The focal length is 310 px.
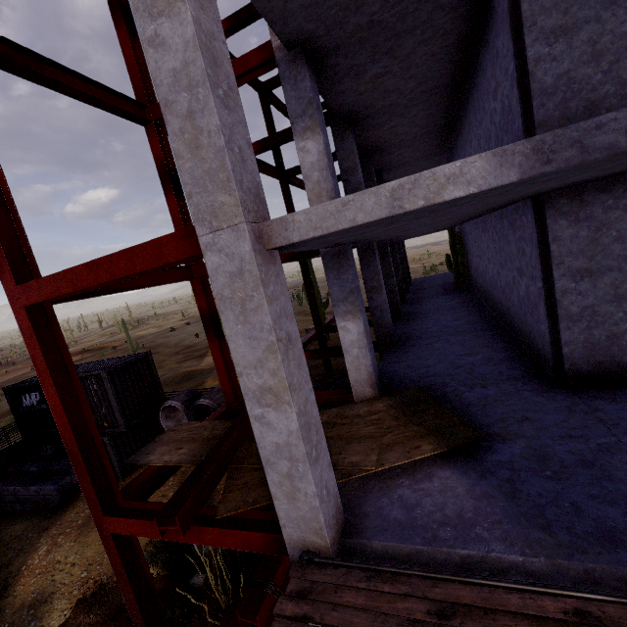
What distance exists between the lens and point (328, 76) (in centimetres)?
756

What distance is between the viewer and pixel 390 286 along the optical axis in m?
14.6

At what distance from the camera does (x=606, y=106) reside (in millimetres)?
5113

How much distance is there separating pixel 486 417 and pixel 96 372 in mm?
13407

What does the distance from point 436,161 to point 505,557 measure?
20.0 metres

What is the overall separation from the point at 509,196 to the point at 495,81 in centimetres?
446

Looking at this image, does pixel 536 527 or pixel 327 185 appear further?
pixel 327 185

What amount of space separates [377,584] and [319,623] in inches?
25.1

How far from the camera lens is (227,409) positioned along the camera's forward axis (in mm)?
8875

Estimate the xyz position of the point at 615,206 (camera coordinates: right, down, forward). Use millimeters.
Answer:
(5159, -1831, 5352)

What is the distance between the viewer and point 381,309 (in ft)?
35.9

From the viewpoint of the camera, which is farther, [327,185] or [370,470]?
[327,185]

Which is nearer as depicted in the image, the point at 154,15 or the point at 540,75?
the point at 154,15

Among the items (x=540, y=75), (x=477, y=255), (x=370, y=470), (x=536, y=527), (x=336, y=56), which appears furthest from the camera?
(x=477, y=255)

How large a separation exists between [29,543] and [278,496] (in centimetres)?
1263

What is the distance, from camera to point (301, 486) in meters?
3.64

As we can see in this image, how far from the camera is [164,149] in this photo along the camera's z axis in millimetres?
8258

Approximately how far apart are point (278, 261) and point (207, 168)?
1199 mm

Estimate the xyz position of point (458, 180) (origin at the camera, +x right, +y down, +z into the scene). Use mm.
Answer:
(1252, -1150, 2717)

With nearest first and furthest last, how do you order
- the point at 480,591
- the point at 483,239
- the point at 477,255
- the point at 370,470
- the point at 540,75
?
the point at 480,591
the point at 370,470
the point at 540,75
the point at 483,239
the point at 477,255

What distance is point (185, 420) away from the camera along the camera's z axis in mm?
14328

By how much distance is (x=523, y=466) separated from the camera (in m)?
4.43

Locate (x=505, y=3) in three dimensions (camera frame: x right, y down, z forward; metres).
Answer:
(3.31, -5.35, 5.41)
